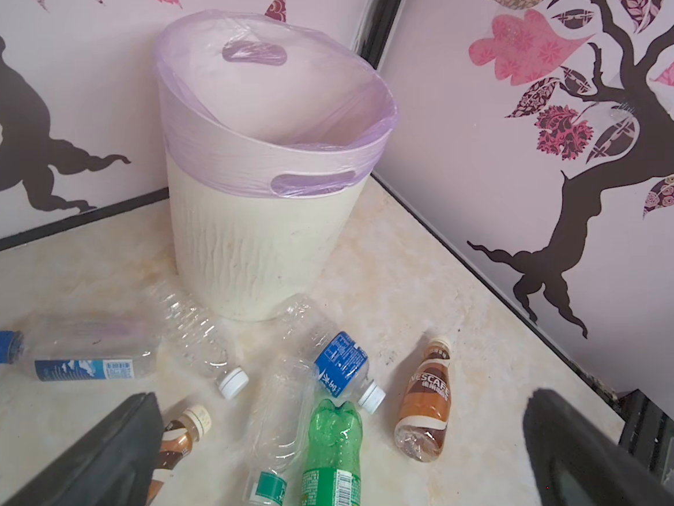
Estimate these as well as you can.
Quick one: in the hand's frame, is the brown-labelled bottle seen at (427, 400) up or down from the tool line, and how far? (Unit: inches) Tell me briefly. Move 13 in down.
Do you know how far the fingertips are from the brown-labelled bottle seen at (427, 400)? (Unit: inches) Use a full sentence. Measured from the fingertips, the brown-labelled bottle seen at (427, 400) is 17 in away.
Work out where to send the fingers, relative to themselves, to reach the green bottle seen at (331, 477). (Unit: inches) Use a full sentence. Along the gripper's own axes, the green bottle seen at (331, 477) is offset from the fingertips by 0 in left, 13 in down and 7 in forward.
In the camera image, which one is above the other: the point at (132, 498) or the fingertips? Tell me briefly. In the camera image, the fingertips are above the point at (132, 498).
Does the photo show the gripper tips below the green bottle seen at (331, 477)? No.
